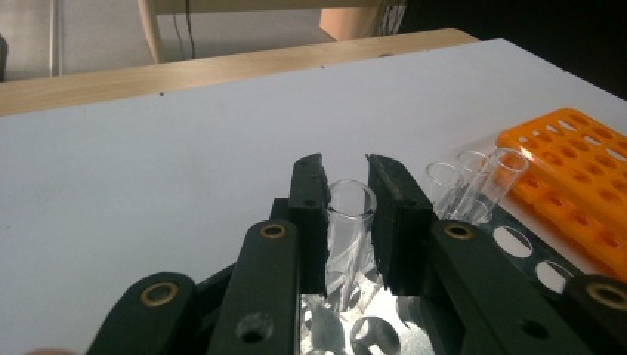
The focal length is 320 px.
**how much farther is pixel (139,48) compared to pixel (52,204)
Reply in plain English.**
by 5.2 feet

**How far is pixel (55,73) located from pixel (52,145)? Reply in plain English.**
Straight line: 5.6 feet.

**Camera-to-pixel (323,36) range? Reply in plain English.**
About 7.2 feet.

**Check: pixel (52,145) nearer than 0.6 feet to camera?**
no

**How distant is pixel (15,74) from pixel (323,36)? Reply in plain English.**
5.5 feet or so.

**how far away is pixel (55,73) from the camera in this shot
Reply in plain English.**
5.1 feet or so.

